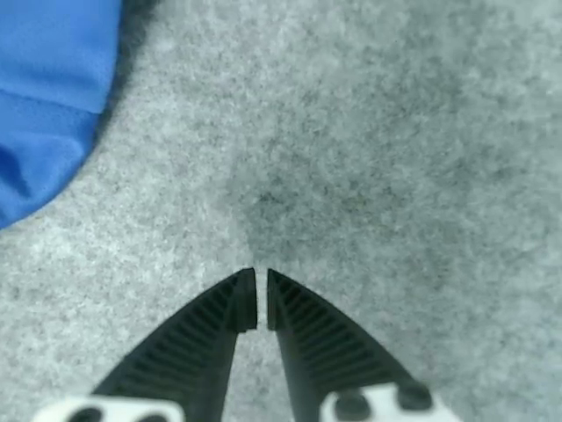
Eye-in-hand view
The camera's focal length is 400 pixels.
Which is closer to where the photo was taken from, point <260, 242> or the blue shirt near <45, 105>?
It's the blue shirt near <45, 105>.

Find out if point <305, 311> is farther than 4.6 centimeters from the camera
Yes.

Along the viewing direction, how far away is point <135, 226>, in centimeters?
Looks like 13.1 centimeters.

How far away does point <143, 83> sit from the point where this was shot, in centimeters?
About 12.1 centimeters.

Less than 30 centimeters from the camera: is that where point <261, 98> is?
Yes.

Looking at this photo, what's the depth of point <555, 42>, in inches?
It's 5.0 inches away.

